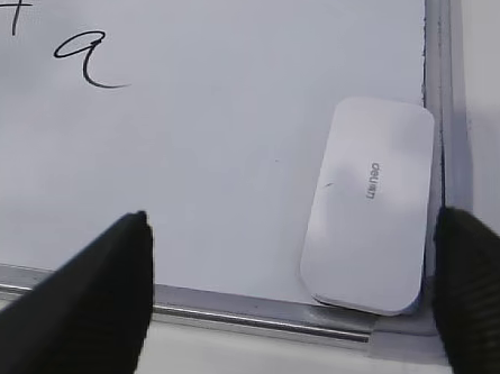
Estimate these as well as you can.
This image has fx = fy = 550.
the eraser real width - 2.5 inches
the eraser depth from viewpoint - 12.0 inches
